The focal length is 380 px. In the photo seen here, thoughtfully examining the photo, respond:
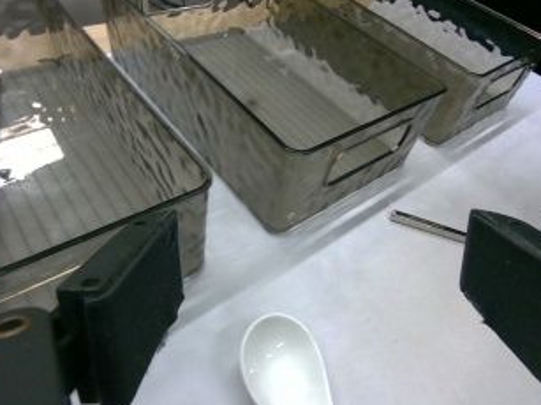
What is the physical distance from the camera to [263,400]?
0.628ft

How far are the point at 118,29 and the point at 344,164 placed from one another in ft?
0.721

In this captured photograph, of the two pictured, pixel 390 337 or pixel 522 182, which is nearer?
pixel 390 337

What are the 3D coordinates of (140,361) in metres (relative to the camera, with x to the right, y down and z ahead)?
(-0.025, 0.031, 0.076)

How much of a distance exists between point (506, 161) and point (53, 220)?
14.92 inches

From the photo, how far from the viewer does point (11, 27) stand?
0.320m

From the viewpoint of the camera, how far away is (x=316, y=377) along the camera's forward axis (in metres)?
0.198

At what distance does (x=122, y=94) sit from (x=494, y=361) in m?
0.275

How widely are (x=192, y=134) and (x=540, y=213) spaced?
0.295 meters

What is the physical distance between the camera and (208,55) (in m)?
0.392

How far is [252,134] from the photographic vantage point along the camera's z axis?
0.733 ft

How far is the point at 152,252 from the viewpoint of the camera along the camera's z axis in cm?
8.2

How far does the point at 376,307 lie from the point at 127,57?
0.942 ft

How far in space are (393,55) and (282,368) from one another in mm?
243

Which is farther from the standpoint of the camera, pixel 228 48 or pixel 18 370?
pixel 228 48

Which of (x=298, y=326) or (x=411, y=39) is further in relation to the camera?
(x=411, y=39)

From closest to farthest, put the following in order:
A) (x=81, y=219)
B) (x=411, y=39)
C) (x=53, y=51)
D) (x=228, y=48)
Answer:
1. (x=81, y=219)
2. (x=411, y=39)
3. (x=53, y=51)
4. (x=228, y=48)

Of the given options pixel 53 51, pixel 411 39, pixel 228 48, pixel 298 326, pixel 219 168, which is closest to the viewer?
pixel 298 326

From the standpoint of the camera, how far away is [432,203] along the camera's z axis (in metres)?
0.300

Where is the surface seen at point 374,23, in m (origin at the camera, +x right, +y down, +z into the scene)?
(0.095, -0.163, 0.344)

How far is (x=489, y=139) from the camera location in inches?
14.61

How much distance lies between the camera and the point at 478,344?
226 mm

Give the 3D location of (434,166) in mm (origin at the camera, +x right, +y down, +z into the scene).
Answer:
(146, -32, 331)
